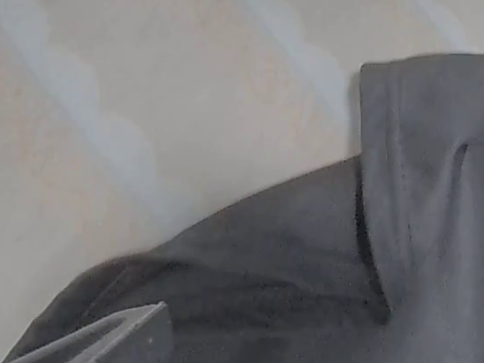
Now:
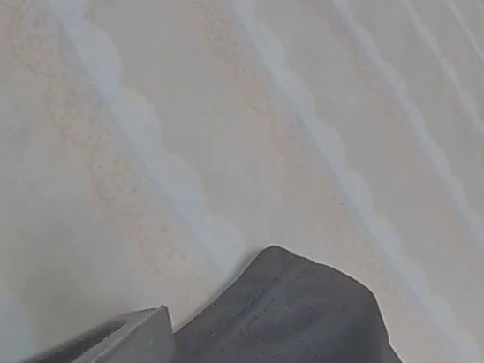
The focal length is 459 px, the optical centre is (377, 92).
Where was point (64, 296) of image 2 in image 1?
out of view
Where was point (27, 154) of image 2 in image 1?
out of view
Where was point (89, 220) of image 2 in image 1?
out of view
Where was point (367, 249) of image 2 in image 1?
out of view
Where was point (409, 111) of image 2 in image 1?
out of view
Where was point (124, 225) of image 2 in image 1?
out of view
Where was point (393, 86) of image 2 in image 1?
out of view
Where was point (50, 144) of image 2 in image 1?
out of view
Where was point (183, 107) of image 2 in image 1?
out of view
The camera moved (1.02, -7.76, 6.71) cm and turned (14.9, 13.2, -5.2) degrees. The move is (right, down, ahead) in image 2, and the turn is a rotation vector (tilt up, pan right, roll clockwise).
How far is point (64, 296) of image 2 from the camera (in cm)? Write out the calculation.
In image 1: out of view, so can't triangulate
Depth ≈ 11.5 cm
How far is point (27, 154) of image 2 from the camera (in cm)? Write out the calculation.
In image 1: out of view, so can't triangulate
Depth ≈ 12.2 cm
